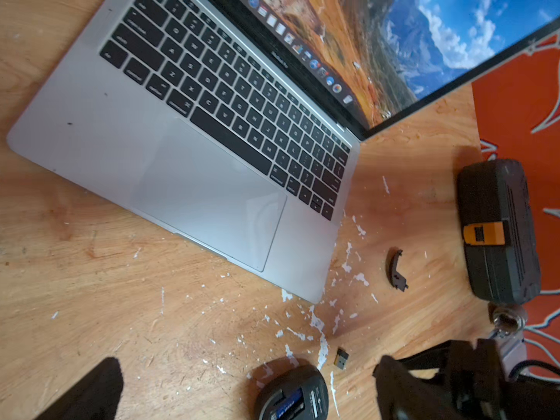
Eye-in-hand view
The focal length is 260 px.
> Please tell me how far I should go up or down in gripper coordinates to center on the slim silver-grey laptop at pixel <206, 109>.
You'd move 6.7 centimetres up.
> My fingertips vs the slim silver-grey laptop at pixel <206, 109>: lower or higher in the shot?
In the shot, the fingertips appear lower than the slim silver-grey laptop at pixel <206, 109>.
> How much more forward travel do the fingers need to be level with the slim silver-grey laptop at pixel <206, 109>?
Something like 20.2 centimetres.
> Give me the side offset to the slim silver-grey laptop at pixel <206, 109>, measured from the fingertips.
Looks like 3.6 centimetres to the left.
